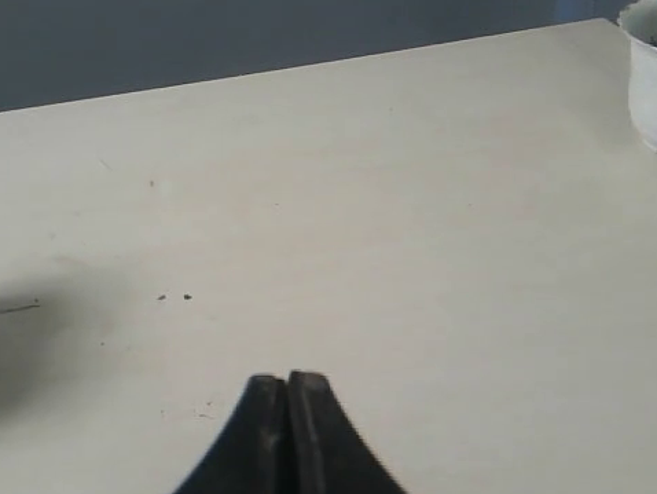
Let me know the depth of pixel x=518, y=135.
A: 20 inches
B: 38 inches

A

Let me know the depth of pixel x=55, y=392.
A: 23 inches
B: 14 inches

B

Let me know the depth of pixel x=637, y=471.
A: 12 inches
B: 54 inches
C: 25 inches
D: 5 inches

A

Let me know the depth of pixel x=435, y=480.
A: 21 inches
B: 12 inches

B

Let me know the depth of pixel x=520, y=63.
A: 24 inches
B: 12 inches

A

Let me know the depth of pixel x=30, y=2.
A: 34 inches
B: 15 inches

A

